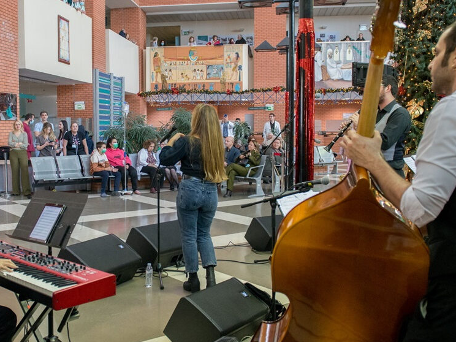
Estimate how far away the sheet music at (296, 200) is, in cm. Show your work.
Edges: (282, 215), (316, 191)
Actual size across the line of sight ≈ 22.6 cm
Size in pixels = √((316 - 282)² + (215 - 191)²) = 42 px
Focal length ≈ 510 px
Distance = focal length × actual size / size in pixels = 510 × 22.6 / 42 = 274.4 cm
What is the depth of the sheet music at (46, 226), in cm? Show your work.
Edges: (57, 204), (38, 241)
Actual size across the line of sight ≈ 25.9 cm
Size in pixels = √((57 - 38)² + (241 - 204)²) = 42 px
Distance = focal length × actual size / size in pixels = 510 × 25.9 / 42 = 314.5 cm
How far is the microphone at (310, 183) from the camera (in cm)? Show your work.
Edges: (295, 188), (329, 178)
Actual size across the line of sight ≈ 18.4 cm
Size in pixels = √((329 - 295)² + (188 - 178)²) = 35 px
Distance = focal length × actual size / size in pixels = 510 × 18.4 / 35 = 268.1 cm
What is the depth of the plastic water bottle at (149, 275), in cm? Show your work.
Edges: (149, 262), (149, 288)
Actual size across the line of sight ≈ 23.6 cm
Size in pixels = 288 - 262 = 26 px
Distance = focal length × actual size / size in pixels = 510 × 23.6 / 26 = 462.9 cm
